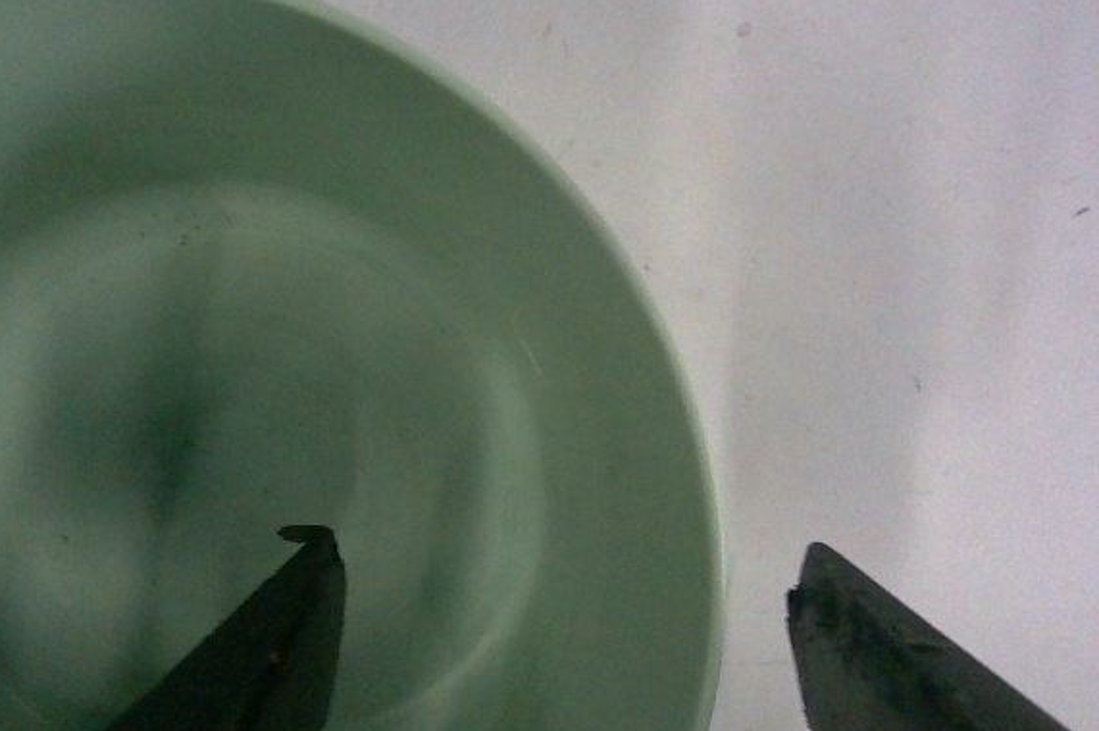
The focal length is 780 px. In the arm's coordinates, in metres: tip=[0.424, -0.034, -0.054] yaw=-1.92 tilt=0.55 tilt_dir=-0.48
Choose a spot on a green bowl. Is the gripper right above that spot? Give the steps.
Green bowl: at (233, 387)
Where the gripper would land: (546, 535)
Gap right in the picture ~ -0.049 m
Gap up in the picture ~ 0.023 m
Picture right, in the arm's axes = (cos(yaw), sin(yaw)) = (cos(-1.92), sin(-1.92)) = (-0.342, -0.940)
Picture up, in the arm's axes = (-sin(yaw), cos(yaw)) = (0.940, -0.342)
Move = gap right * picture right + gap up * picture up = -0.049 * (-0.342, -0.940) + 0.023 * (0.940, -0.342) = (0.038, 0.038) m
Target = tip + move = (0.424, -0.034) + (0.038, 0.038) = (0.462, 0.004) m
Length of the move = sqrt(0.038**2 + 0.038**2) = 0.054 m
Lined up (within 0.02 m)? 0.054 >= 0.02, so no
